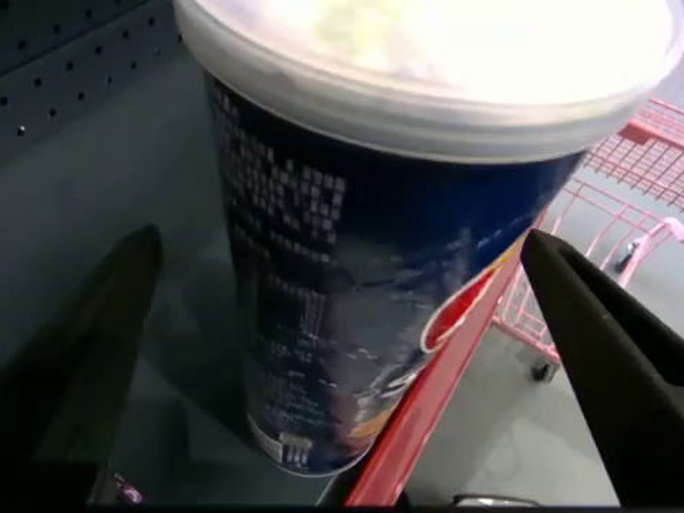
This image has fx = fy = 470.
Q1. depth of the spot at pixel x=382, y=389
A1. 13.3cm

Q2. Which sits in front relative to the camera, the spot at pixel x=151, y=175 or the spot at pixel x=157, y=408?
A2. the spot at pixel x=157, y=408

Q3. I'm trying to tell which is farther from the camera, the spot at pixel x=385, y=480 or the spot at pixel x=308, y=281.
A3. the spot at pixel x=385, y=480

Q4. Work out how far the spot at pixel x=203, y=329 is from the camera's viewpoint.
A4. 25.1cm

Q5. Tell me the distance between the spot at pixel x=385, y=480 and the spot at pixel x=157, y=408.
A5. 11.9cm

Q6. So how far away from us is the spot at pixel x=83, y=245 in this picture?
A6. 27.3cm

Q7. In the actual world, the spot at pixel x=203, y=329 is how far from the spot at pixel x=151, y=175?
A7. 12.5cm

